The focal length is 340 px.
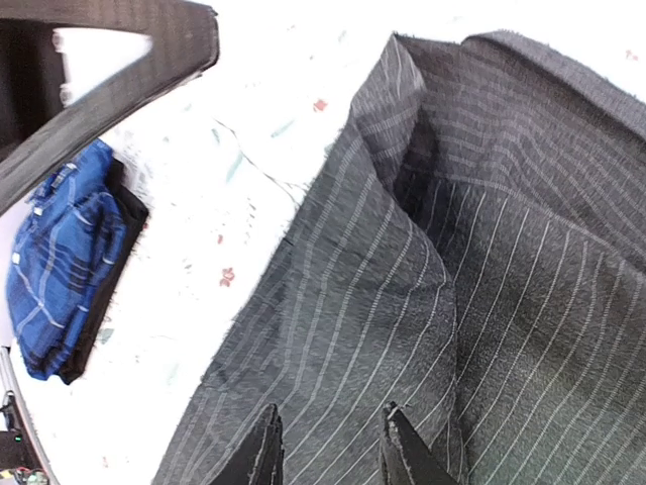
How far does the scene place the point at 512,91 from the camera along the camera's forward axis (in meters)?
0.183

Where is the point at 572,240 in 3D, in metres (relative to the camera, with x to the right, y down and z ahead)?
(0.113, 0.000, 0.129)

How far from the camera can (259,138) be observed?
272mm

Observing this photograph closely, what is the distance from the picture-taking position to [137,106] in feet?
0.227

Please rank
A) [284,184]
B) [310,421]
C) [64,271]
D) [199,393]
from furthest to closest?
[64,271], [284,184], [199,393], [310,421]

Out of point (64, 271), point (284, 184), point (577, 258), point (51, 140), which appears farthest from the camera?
point (64, 271)

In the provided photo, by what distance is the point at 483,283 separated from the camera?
0.154 m

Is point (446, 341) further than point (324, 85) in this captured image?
No

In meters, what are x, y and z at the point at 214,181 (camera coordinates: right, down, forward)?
(-0.093, -0.050, 0.279)

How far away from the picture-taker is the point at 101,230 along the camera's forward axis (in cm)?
26.9

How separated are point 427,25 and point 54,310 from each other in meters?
0.434

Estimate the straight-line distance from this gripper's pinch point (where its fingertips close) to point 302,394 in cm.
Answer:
8.8

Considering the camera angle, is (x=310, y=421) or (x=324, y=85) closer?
(x=310, y=421)

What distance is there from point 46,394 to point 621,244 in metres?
0.598

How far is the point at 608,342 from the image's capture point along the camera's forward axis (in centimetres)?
11.8

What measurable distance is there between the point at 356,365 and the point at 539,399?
0.321 ft

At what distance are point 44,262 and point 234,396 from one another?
0.850 feet

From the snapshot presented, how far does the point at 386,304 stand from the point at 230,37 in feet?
1.190

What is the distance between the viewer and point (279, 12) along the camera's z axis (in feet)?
1.069

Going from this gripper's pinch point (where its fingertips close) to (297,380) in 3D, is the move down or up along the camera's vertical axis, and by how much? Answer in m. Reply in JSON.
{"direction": "down", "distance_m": 0.023}

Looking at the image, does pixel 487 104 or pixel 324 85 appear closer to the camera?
pixel 487 104

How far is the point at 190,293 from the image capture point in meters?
0.255

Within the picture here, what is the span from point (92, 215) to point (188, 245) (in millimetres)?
97

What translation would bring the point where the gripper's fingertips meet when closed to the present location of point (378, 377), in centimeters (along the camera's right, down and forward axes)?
(2.3, 1.0, 5.5)

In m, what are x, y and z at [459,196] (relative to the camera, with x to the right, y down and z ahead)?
(0.069, -0.022, 0.166)

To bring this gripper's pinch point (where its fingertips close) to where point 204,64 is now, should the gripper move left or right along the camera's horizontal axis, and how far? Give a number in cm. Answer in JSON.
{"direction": "left", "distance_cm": 3.0}

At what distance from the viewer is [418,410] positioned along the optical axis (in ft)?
0.438
